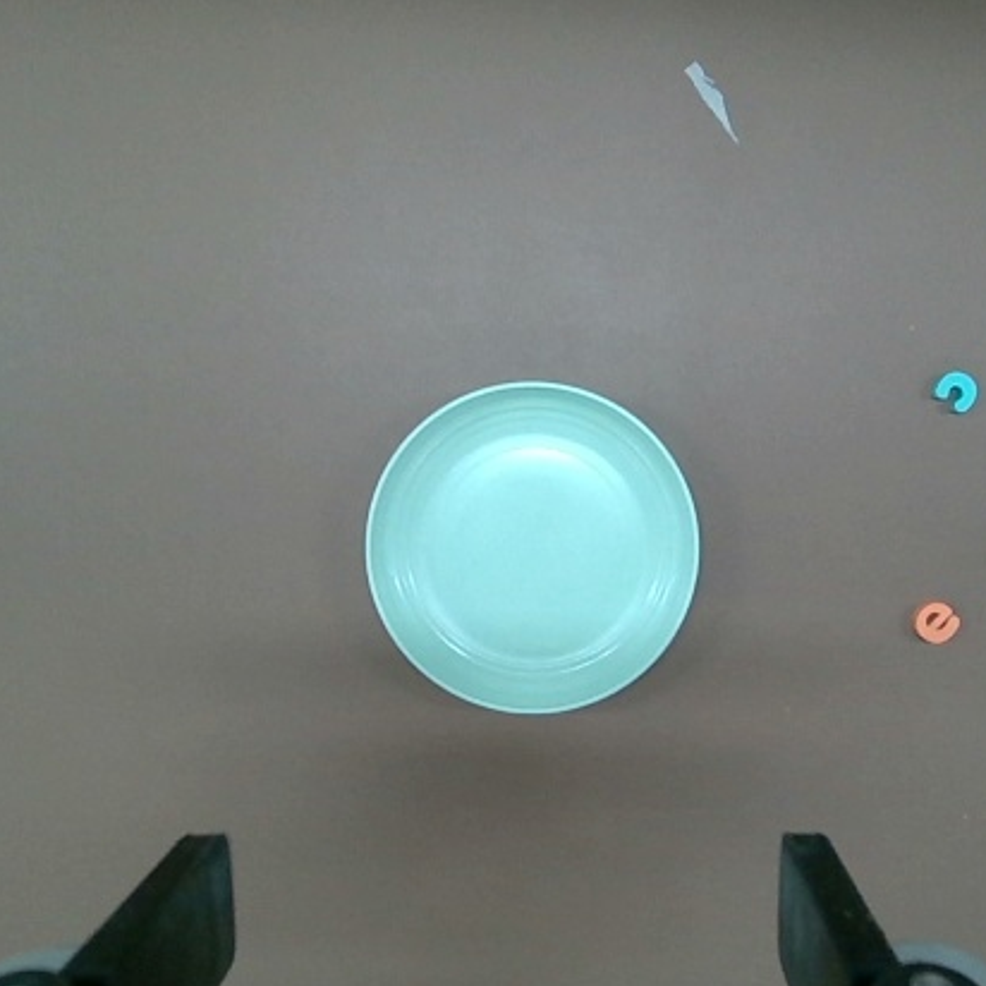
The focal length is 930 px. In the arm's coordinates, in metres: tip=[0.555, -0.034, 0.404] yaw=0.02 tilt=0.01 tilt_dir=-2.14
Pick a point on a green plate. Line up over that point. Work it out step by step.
Green plate: at (530, 515)
Where the gripper would land: (554, 543)
Error right in the picture ≈ -0.015 m
Error up in the picture ≈ 0.017 m
Picture right, in the arm's axes = (cos(yaw), sin(yaw)) = (cos(0.02), sin(0.02)) = (1.000, 0.020)
Picture up, in the arm's axes = (-sin(yaw), cos(yaw)) = (-0.020, 1.000)
Move = error right × picture right + error up × picture up = -0.015 × (1.000, 0.020) + 0.017 × (-0.020, 1.000) = (-0.015, 0.017) m
Target = tip + move = (0.555, -0.034) + (-0.015, 0.017) = (0.540, -0.017) m
Length of the move = √((-0.015)² + 0.017²) = 0.023 m
Lined up to begin with (within 0.02 m)? 0.023 ≥ 0.02, so no
